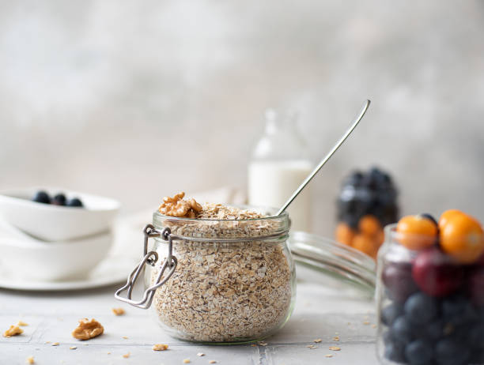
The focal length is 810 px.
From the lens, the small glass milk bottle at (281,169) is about 85.7 centimetres away.
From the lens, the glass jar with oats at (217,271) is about 55.8 centimetres away.
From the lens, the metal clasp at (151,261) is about 58.8 centimetres away.
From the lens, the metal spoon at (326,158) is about 57.7 centimetres away.
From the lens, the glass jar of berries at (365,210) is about 83.3 centimetres away.
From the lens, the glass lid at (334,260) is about 66.4 centimetres away.
